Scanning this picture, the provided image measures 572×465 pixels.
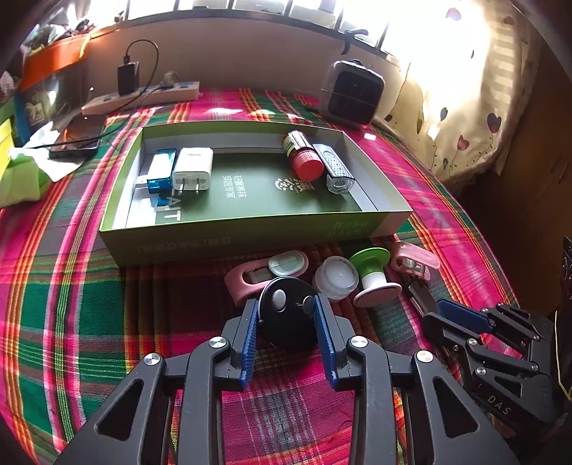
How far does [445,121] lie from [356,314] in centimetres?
63.6

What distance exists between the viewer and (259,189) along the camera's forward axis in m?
0.194

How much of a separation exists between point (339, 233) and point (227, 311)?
9.8cm

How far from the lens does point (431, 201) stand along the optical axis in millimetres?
282

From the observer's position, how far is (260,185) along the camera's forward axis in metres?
0.197

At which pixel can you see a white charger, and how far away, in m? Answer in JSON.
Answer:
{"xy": [193, 167], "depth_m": 0.161}

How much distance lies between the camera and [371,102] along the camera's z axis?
340 mm

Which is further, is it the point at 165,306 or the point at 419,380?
the point at 165,306

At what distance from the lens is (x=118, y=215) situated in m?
0.118

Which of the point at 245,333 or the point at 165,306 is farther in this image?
the point at 165,306

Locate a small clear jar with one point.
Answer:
(336, 277)

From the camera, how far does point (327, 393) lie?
10.3cm

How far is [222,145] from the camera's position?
0.715 ft

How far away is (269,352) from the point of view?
11.3cm

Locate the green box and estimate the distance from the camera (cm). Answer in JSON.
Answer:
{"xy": [250, 233], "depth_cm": 13.2}

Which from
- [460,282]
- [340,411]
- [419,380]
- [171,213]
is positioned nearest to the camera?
[419,380]

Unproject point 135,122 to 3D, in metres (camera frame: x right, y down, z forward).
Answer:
(-0.230, -0.186, 0.242)

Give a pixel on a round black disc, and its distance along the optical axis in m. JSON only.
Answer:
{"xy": [282, 322], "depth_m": 0.106}

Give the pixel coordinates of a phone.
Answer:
(78, 141)

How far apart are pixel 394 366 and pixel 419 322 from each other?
0.108 m

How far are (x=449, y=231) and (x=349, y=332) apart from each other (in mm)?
262

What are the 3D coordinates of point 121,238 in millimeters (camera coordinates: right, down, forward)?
(-92, -3, 98)

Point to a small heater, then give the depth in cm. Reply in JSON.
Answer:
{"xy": [352, 95], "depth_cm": 33.2}
